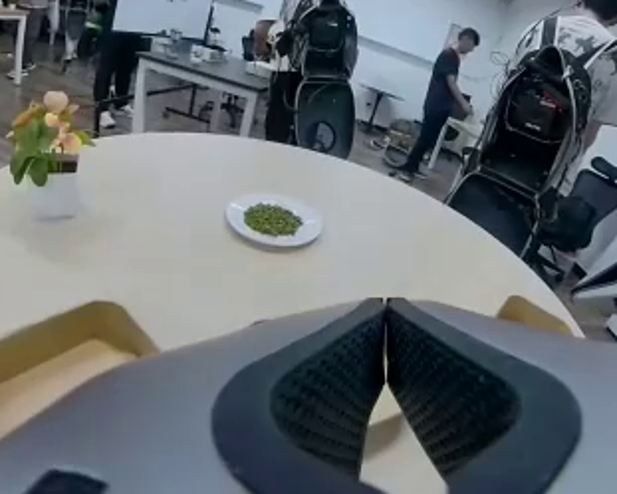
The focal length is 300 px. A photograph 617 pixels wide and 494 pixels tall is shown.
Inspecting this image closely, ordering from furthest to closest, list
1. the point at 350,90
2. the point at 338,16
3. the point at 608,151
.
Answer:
the point at 608,151, the point at 350,90, the point at 338,16

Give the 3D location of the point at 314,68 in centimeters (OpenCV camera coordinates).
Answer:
(-0.2, -82.4, 124.6)

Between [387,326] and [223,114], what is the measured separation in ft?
11.791

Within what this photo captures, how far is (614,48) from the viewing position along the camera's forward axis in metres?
0.466

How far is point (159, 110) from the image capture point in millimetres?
2881

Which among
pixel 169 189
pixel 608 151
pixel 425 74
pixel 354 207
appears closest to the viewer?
pixel 169 189

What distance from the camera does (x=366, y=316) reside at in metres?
0.102

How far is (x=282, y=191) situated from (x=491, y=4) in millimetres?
5067

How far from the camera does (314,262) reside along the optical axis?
46.0 centimetres

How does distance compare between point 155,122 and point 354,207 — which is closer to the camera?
point 354,207

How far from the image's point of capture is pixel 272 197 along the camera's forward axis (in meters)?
0.570

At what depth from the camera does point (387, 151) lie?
356.3 centimetres

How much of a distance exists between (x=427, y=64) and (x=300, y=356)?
4.866m

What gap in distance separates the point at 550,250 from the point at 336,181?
223.9 centimetres

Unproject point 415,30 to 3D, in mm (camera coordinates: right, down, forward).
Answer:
(1508, -3177, 3463)

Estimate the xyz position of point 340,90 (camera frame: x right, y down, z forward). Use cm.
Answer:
(13.4, -76.0, 133.0)

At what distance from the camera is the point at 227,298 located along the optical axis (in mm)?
371

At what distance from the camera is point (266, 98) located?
5.266 feet

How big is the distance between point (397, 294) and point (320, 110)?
1.167 m

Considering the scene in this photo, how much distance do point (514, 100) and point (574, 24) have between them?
359mm

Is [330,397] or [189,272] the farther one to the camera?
[189,272]

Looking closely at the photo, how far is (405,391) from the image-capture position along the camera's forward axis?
0.102 metres

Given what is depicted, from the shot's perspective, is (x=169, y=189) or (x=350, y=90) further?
(x=350, y=90)
